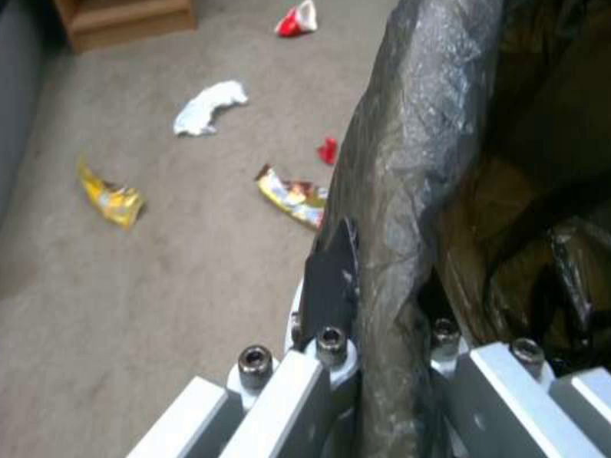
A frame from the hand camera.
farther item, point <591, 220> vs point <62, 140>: point <62, 140>
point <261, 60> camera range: 1.132m
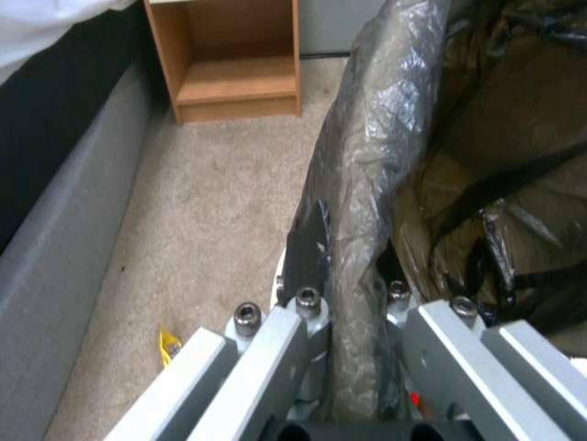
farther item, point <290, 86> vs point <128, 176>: point <290, 86>
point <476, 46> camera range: 0.182m
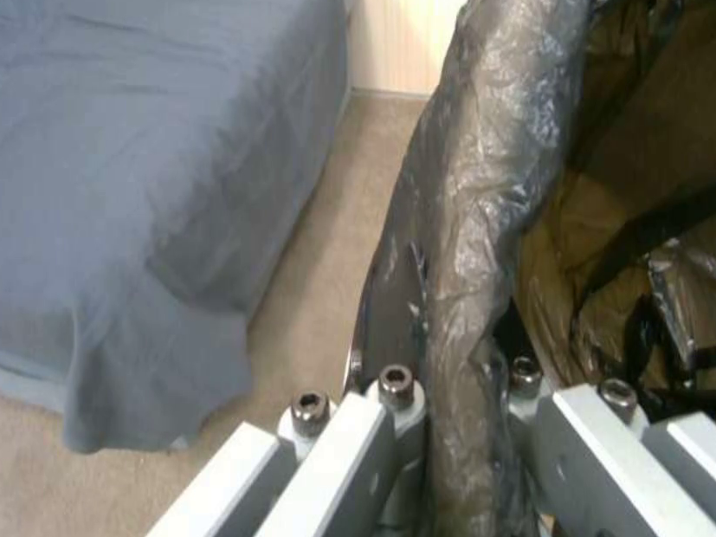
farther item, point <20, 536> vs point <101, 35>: point <101, 35>
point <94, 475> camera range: 0.573m
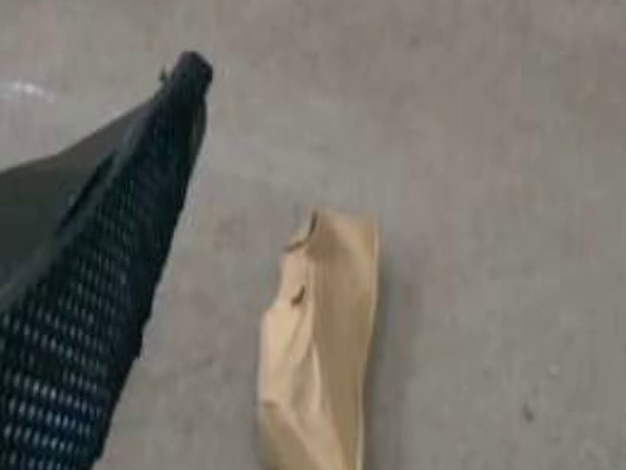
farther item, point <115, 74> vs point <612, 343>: point <115, 74>
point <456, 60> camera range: 0.880m
